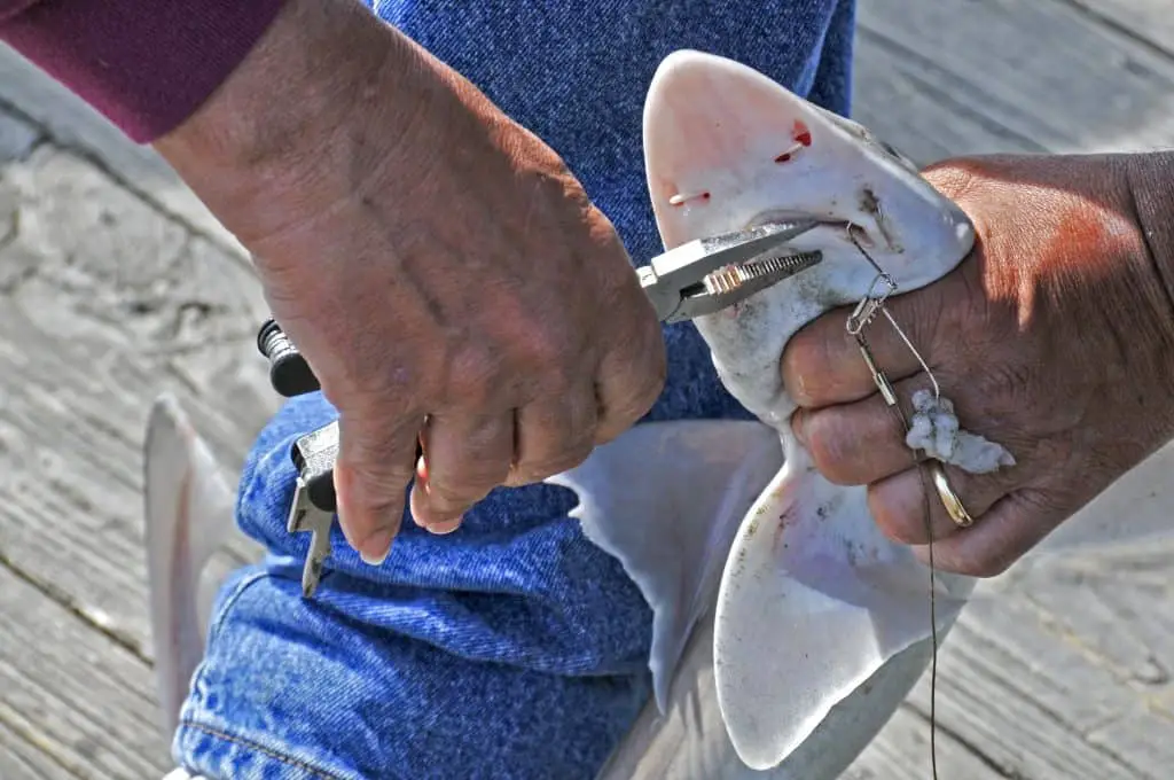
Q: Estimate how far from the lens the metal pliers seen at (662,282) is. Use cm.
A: 54.5 cm
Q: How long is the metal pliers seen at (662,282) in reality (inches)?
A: 6.2 in
